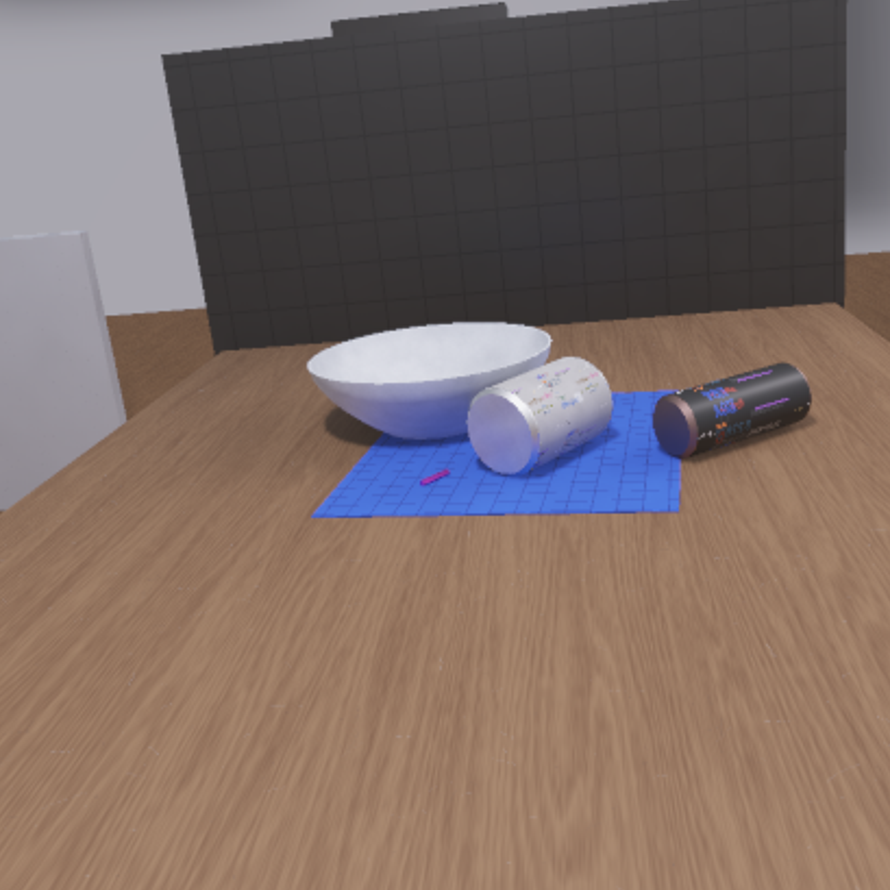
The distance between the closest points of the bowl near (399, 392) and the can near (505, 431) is 13 mm.
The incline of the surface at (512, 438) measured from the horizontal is 90 deg.
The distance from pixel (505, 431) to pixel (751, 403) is 200 mm.
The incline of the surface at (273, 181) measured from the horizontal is 90 deg.
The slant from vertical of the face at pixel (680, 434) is 0 deg.
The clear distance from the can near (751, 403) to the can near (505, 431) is 39 mm.
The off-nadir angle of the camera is 72 deg.
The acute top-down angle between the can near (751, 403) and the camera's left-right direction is 28 deg.
